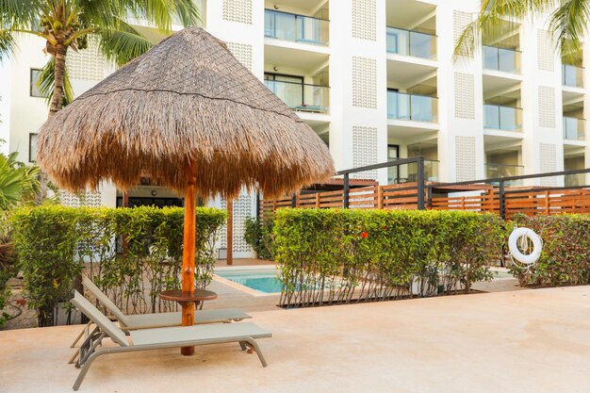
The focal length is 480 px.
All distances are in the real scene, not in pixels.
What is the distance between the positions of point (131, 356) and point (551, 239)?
26.4 ft

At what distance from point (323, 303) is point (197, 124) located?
4362 mm

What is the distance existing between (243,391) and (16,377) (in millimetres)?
1865

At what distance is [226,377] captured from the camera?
3.85m

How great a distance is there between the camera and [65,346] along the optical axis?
4.79m

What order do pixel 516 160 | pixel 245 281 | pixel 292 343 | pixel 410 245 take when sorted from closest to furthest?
pixel 292 343, pixel 410 245, pixel 245 281, pixel 516 160

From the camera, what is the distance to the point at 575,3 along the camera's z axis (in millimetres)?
11398

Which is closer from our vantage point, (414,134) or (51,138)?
(51,138)

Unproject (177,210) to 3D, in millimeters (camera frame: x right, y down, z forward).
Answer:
(-1573, 190, 6434)

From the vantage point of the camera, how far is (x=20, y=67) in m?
15.8

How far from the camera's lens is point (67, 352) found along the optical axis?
4586mm

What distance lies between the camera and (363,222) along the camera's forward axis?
295 inches

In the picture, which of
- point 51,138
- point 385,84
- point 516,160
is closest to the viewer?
point 51,138

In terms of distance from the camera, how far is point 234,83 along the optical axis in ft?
14.6

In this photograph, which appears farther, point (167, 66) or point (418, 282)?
point (418, 282)

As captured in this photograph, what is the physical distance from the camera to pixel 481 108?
20.9m

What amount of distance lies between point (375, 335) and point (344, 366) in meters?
1.25

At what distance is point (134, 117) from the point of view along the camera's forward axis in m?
3.92

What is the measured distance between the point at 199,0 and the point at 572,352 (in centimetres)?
1718

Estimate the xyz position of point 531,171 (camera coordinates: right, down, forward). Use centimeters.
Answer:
(1065, -111, 2166)

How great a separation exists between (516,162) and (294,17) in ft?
44.5

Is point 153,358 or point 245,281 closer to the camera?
point 153,358

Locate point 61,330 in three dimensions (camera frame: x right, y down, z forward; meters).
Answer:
(-2.66, 1.53, 5.48)
